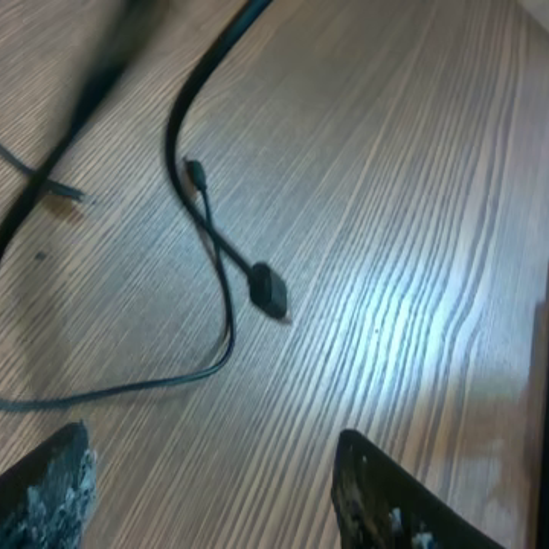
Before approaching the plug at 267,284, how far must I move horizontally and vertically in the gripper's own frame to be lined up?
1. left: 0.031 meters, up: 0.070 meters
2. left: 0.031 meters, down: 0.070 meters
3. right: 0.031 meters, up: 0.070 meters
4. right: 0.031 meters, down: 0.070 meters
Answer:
4. right: 0.031 meters, down: 0.070 meters
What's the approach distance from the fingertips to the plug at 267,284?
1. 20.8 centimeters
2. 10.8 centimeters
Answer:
1. 20.8 centimeters
